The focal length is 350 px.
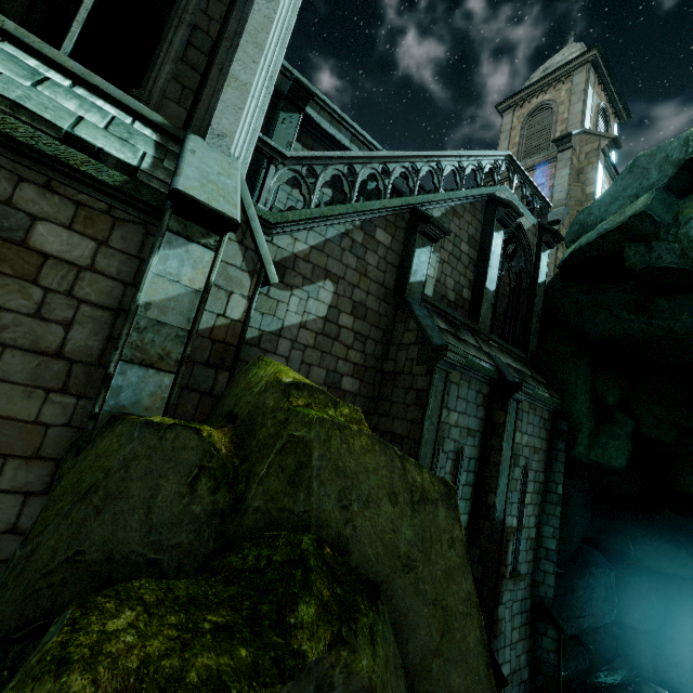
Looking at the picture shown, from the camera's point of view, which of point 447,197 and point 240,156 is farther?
point 447,197

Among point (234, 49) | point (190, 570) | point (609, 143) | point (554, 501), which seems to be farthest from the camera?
point (609, 143)

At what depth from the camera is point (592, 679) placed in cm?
1450

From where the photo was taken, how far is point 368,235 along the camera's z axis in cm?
810

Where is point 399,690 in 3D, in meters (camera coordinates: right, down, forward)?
(0.31, 2.05, 2.06)

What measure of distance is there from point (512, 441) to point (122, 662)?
9.18 metres

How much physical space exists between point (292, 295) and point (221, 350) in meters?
2.08

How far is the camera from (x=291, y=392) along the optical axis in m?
3.52

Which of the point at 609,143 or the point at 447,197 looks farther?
the point at 609,143

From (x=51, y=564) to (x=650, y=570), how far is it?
2013 centimetres

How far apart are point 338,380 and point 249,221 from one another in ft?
11.9

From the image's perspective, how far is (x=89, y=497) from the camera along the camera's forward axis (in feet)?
9.11

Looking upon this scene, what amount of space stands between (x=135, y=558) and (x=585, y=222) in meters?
13.2

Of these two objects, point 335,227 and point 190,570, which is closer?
point 190,570

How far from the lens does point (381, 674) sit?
186cm

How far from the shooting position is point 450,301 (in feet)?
32.8

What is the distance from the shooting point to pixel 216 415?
14.0 feet

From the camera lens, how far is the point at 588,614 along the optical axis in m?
14.0

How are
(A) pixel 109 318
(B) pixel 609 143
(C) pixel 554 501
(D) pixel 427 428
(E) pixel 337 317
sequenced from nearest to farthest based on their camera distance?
1. (A) pixel 109 318
2. (D) pixel 427 428
3. (E) pixel 337 317
4. (C) pixel 554 501
5. (B) pixel 609 143

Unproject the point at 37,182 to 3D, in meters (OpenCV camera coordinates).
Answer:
(-3.13, -1.66, 3.51)

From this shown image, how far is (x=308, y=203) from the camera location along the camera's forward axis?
23.0ft

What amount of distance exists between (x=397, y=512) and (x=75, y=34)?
673 centimetres

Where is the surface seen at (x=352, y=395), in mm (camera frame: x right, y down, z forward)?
(132, 1094, 7695)
